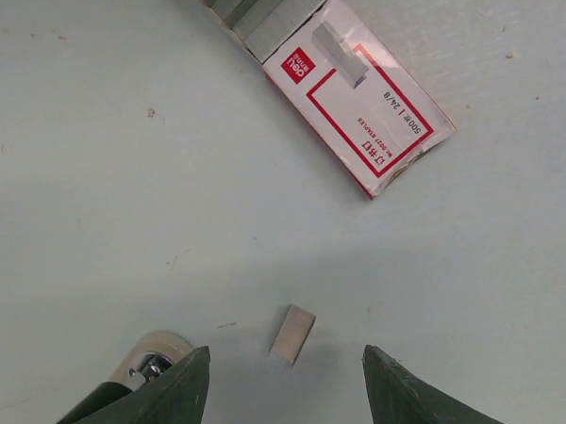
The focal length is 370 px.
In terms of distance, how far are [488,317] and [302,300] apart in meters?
0.057

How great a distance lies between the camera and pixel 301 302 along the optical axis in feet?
0.393

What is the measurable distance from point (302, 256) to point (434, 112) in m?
0.057

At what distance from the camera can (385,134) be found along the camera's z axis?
100mm

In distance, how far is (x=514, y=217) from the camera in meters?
0.104

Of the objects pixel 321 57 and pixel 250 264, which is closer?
pixel 321 57

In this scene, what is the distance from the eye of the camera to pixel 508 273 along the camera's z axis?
0.349ft

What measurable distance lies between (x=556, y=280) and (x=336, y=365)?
0.071m

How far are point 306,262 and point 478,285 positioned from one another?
5.3 centimetres

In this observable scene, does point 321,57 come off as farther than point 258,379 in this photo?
No

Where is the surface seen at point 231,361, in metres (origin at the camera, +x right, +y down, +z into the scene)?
(-0.018, 0.053, 0.128)

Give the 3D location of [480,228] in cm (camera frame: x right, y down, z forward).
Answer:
(5.8, 0.5, 10.6)

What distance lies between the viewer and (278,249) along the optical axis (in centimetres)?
12.0

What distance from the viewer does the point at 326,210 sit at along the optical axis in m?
0.115

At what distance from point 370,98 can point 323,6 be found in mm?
28

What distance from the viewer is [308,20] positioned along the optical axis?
102mm

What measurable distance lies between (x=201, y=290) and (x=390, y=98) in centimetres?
8.5

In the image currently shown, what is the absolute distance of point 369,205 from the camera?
0.367ft

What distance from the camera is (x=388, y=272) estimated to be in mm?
113

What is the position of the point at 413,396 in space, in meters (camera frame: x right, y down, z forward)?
(0.031, 0.044, 0.086)

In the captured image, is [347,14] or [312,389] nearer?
[347,14]
